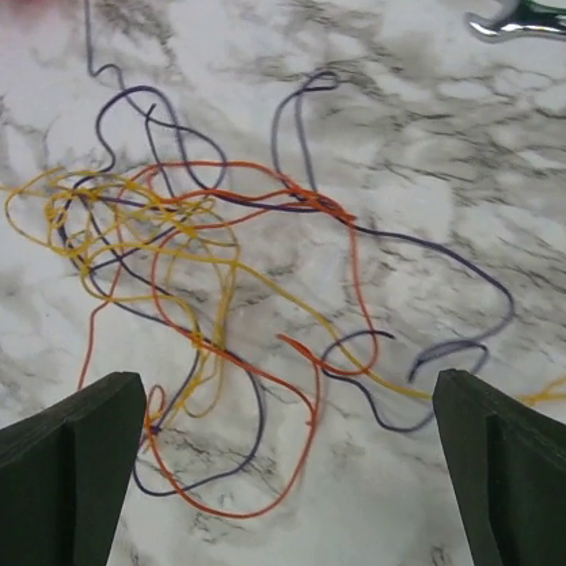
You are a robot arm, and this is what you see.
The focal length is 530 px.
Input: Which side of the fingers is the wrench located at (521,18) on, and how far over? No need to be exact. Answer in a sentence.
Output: The left/right displacement of the wrench located at (521,18) relative to the tool tip is 0.10m right.
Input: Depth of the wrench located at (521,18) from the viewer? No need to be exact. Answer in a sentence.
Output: The camera sees the wrench located at (521,18) at a depth of 0.24m.
